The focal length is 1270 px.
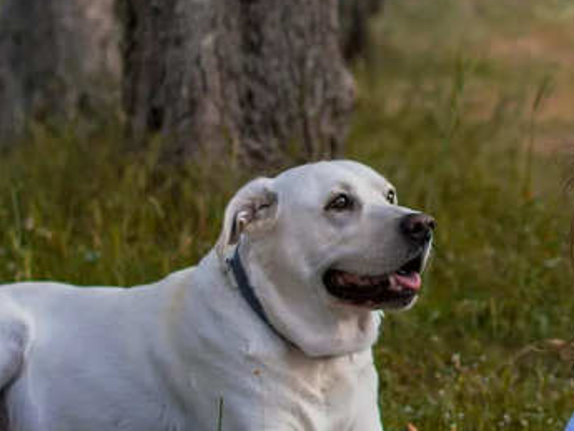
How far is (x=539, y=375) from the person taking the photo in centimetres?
473

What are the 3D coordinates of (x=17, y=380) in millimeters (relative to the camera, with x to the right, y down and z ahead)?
(-847, 520, 4043)

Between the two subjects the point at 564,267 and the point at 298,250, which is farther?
the point at 564,267

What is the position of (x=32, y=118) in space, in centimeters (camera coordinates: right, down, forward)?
(-149, -56, 762)

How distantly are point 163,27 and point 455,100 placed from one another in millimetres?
1378

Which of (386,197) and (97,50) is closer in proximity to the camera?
(386,197)

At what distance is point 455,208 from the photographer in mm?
5879

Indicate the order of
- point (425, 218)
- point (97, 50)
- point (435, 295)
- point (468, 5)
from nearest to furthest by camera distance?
point (425, 218) < point (435, 295) < point (97, 50) < point (468, 5)

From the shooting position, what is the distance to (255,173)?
582 centimetres

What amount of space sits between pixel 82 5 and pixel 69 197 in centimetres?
289

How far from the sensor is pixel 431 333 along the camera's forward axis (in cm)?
514

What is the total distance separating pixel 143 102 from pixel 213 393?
2.54 m

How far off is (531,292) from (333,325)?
6.27 feet

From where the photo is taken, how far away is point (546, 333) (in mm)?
5141

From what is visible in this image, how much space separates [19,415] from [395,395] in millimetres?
1423

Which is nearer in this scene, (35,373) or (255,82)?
(35,373)

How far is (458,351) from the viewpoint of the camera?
16.6ft

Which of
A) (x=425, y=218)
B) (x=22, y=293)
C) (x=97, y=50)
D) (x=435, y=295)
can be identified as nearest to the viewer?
(x=425, y=218)

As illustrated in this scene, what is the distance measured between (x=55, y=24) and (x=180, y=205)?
3.06 meters

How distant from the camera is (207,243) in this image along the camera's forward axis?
17.7 feet

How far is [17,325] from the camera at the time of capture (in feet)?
13.3

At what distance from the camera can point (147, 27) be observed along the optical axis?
19.6 feet

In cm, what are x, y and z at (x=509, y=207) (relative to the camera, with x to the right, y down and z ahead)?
(105, -4, 591)
